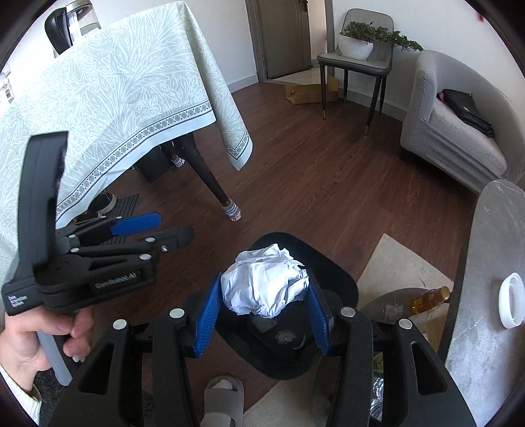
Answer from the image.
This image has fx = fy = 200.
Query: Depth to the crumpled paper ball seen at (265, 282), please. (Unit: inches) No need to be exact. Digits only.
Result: 4
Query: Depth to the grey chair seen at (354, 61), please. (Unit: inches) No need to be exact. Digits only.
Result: 29
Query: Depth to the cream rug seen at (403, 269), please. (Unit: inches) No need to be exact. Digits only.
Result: 22
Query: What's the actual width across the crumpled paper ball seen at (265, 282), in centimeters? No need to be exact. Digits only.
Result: 5
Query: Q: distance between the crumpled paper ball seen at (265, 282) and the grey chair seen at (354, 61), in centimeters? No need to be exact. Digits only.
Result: 122
